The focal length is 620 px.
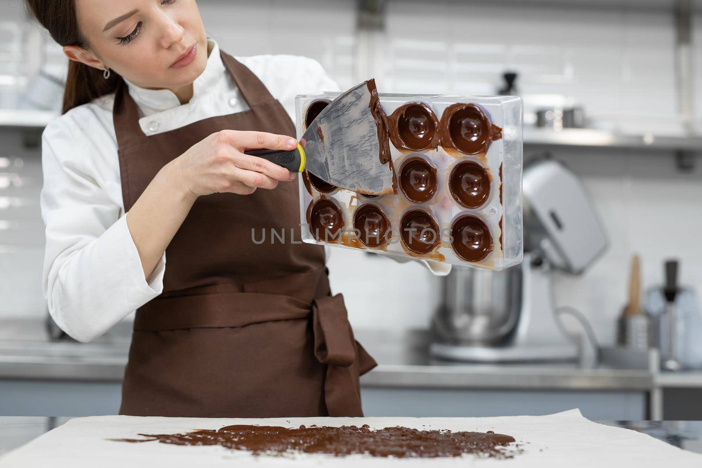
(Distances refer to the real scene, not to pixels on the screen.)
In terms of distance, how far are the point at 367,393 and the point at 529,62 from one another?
134 centimetres

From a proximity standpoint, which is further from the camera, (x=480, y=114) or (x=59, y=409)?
(x=59, y=409)

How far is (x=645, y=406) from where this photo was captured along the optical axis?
69.1 inches

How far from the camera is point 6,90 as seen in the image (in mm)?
2131

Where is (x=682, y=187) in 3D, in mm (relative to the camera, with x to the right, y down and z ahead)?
(1219, -171, 2289)

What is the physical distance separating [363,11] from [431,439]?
1.77m

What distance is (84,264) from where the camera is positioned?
0.85 meters

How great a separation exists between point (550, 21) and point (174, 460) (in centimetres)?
209

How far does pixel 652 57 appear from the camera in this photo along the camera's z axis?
2295mm

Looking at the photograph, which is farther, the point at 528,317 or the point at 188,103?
the point at 528,317

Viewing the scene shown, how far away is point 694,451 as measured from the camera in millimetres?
775

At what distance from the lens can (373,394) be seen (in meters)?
1.69

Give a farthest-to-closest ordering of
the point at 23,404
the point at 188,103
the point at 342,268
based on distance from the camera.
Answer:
the point at 342,268
the point at 23,404
the point at 188,103

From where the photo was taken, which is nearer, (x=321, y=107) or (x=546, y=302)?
(x=321, y=107)

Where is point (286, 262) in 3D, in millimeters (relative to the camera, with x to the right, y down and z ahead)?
(-106, 47, 1021)

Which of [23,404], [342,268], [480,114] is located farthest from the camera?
[342,268]

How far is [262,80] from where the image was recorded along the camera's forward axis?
1123mm

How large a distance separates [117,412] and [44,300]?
66 cm

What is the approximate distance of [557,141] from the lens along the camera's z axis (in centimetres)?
200

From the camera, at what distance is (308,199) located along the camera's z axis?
99 cm

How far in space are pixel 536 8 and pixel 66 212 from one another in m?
1.91

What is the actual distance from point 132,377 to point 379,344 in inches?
47.9

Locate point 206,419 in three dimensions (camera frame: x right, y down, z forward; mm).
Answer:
(-210, 271, 910)
